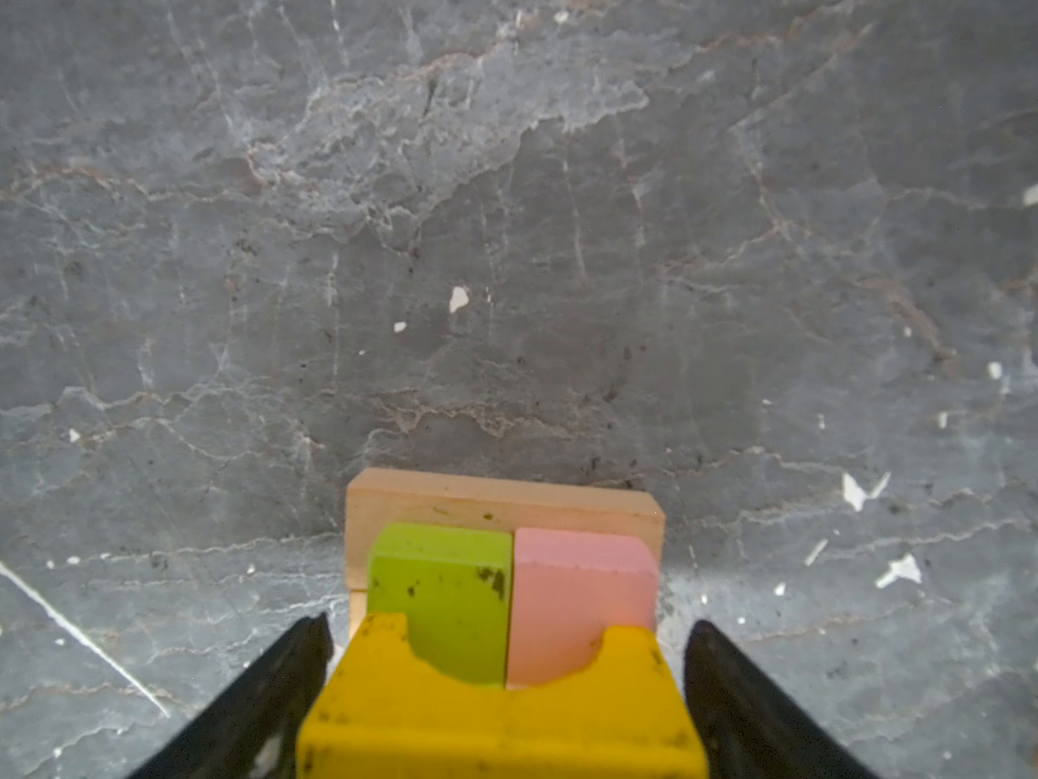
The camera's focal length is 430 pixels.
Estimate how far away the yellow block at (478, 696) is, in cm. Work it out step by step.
Physical span ≈ 5.7 cm
Endpoints: (319, 696), (680, 696)
Apparent span = 680 − 319 = 361 px
Depth = focal length × physical span ÷ apparent span = 430 × 5.7 ÷ 361 = 6.8 cm
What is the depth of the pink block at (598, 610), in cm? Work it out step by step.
Physical span ≈ 2.9 cm
Endpoints: (511, 606), (655, 614)
Apparent span = √((655 − 511)² + (614 − 606)²) = 144 px
Depth = focal length × physical span ÷ apparent span = 430 × 2.9 ÷ 144 = 8.7 cm
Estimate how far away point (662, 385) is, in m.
0.110
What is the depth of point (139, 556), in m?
0.123
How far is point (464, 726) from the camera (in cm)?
6.3
